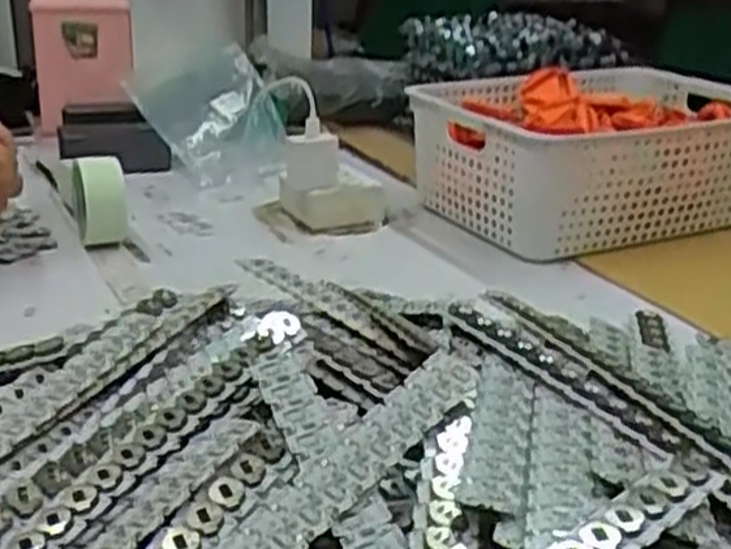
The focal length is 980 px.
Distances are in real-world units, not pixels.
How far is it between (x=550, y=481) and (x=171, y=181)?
0.780 metres

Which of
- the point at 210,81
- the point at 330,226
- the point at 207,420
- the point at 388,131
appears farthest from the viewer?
the point at 388,131

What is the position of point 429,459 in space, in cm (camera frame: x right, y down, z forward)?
(3.2, 9.2, 49.3)

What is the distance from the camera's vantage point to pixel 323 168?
39.72 inches

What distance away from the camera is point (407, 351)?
0.596m

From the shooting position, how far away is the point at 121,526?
46.3 centimetres

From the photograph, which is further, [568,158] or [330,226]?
[330,226]

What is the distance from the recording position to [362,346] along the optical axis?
0.610 m

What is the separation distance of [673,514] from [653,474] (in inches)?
1.35

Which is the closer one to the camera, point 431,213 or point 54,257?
point 54,257

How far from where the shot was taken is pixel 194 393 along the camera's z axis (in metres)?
0.548

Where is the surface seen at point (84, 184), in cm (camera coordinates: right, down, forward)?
(-28.0, -8.9, 97.2)

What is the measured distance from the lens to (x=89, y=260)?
2.996ft

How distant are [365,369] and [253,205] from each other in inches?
20.82

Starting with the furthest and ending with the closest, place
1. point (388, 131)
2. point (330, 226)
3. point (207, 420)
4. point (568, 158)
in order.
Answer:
point (388, 131)
point (330, 226)
point (568, 158)
point (207, 420)

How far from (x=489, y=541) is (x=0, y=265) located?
23.84 inches

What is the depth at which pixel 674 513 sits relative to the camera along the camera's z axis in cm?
43.3

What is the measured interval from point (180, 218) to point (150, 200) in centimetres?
6.2

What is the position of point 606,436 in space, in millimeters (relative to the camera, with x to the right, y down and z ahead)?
(123, 83, 508)

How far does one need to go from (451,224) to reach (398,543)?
61.1 centimetres

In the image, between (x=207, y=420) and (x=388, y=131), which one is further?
(x=388, y=131)

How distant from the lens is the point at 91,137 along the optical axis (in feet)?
3.763

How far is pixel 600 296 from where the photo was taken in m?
0.851
